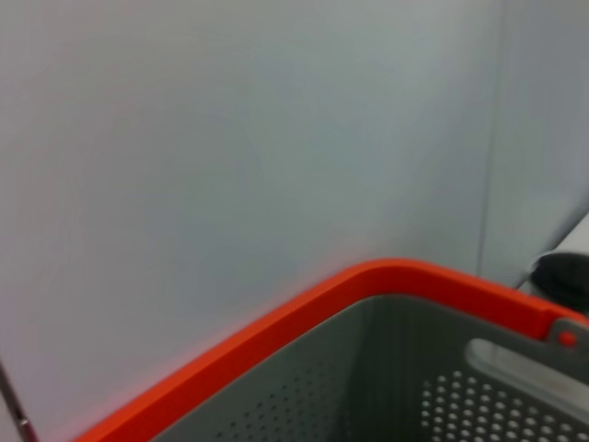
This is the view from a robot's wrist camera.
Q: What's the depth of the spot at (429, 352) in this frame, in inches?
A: About 14.9 inches.
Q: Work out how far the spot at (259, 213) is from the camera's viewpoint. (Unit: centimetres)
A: 30.9 centimetres from the camera.
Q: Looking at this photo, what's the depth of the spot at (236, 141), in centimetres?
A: About 28.2 centimetres from the camera.
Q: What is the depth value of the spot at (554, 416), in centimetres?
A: It's about 33.5 centimetres away.
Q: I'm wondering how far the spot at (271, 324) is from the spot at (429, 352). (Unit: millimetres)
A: Roughly 118 millimetres in a straight line.
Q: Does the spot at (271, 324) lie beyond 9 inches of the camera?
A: yes
